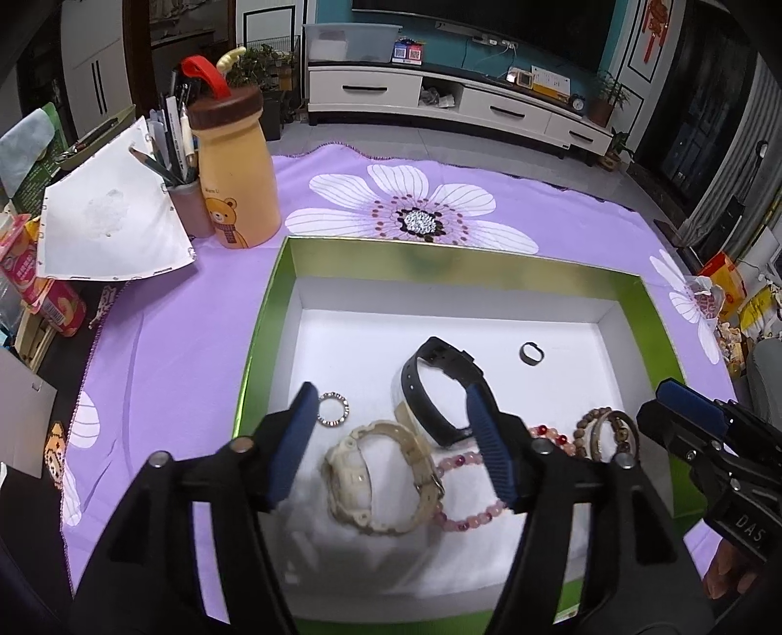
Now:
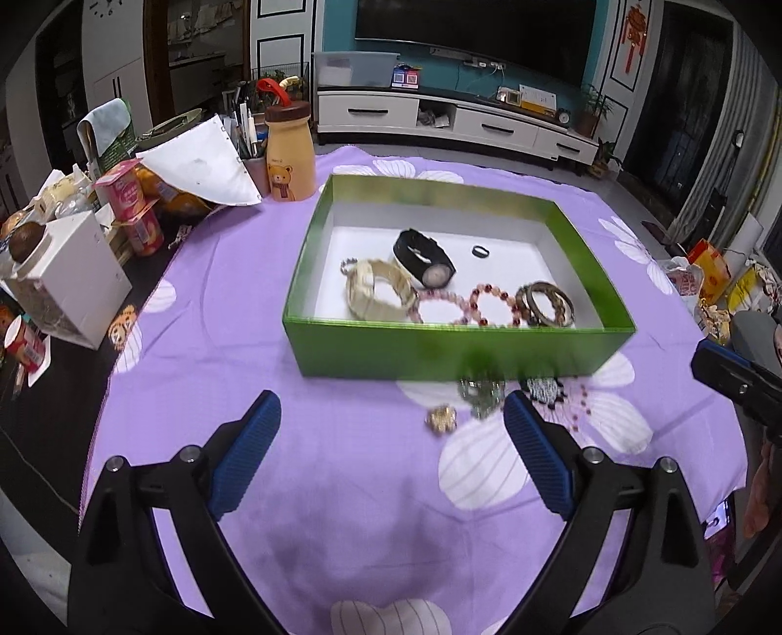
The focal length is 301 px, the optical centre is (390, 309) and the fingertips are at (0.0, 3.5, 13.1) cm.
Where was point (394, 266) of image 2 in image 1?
[403, 426]
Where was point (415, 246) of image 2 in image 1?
[437, 365]
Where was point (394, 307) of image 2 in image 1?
[405, 532]
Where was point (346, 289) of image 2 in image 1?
[323, 481]
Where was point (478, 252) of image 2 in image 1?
[527, 357]
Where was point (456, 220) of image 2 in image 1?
[495, 299]
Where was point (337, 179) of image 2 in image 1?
[299, 243]
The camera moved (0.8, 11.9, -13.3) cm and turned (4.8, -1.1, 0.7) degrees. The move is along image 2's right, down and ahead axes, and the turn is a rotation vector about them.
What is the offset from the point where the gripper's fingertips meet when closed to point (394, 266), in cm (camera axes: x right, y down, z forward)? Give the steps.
In image 1: (403, 426)
Lens distortion: small
Corrected for the turn = (403, 426) rotated by (-4.8, 1.1, -0.7) degrees = (411, 456)
Disparity in y = 456 - 266 = 190 px
Pixels from centre = 456 - 309 = 147 px
Depth = (focal length * move down - pixels from centre * move ahead) / disparity = (301 * 11.9 - 147 * (-13.3)) / 190 = (3581.9 - (-1955.1)) / 190 = 5537 / 190 = 29.1 cm
Right of the camera = (x - centre x) * depth / focal length = (394 - 390) * 29.1 / 301 = 0.4 cm
Down from the camera = (y - centre y) * depth / focal length = (266 - 309) * 29.1 / 301 = -4.2 cm
From the fingertips = (right, down, depth) - fingertips = (0.4, -4.2, 29.1) - (0.0, 3.5, 13.1) = (0.4, -7.7, 16.0) cm
Between the fingers? no
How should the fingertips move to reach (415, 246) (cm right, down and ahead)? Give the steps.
In image 1: (437, 365)
Lens distortion: small
Corrected for the turn = (437, 365) rotated by (-4.8, 1.1, -0.7) degrees = (445, 391)
Disparity in y = 391 - 246 = 145 px
Pixels from centre = 391 - 309 = 82 px
Depth = (focal length * move down - pixels from centre * move ahead) / disparity = (301 * 11.9 - 82 * (-13.3)) / 145 = (3581.9 - (-1090.6)) / 145 = 4672.5 / 145 = 32.2 cm
Right of the camera = (x - centre x) * depth / focal length = (415 - 390) * 32.2 / 301 = 2.7 cm
Down from the camera = (y - centre y) * depth / focal length = (246 - 309) * 32.2 / 301 = -6.7 cm
From the fingertips = (right, down, depth) - fingertips = (2.7, -6.7, 32.2) - (0.0, 3.5, 13.1) = (2.7, -10.2, 19.1) cm
Between the fingers? no
